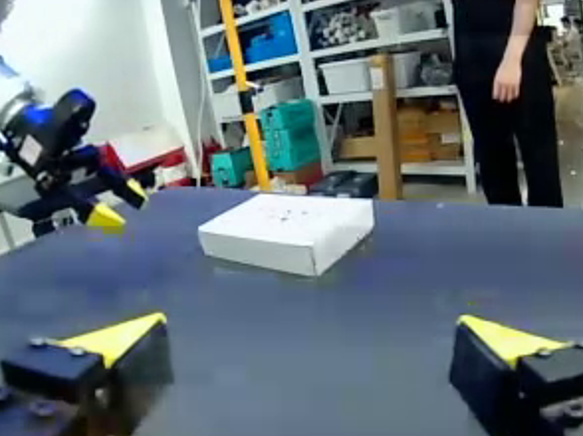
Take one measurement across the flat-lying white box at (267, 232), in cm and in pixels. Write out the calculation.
True size ≈ 22.2 cm
Edges: (199, 229), (361, 238)
Size in pixels = √((361 - 199)² + (238 - 229)²) = 162 px
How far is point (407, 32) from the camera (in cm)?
263.7
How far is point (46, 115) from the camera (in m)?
0.41
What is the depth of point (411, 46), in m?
2.77
